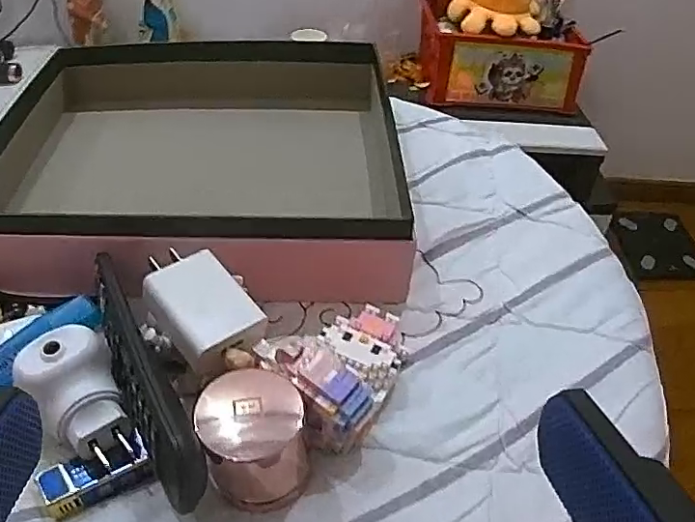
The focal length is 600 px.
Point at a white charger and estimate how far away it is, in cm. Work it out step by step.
Location: (202, 308)
Edge pixels: (166, 339), (238, 279)
Apparent span = √((238 - 166)² + (339 - 279)²) = 94 px
True span ≈ 4.4 cm
Distance from the camera = focal length · true span / apparent span = 600 · 4.4 / 94 = 28.1 cm
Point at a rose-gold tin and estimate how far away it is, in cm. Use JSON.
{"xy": [250, 439], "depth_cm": 22.4}
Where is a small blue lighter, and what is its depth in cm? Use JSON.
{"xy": [90, 481], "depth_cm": 24.2}
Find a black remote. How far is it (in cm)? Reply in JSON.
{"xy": [147, 384], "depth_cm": 23.7}
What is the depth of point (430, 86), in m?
1.159
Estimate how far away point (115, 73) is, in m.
0.500
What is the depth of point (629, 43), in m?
1.250
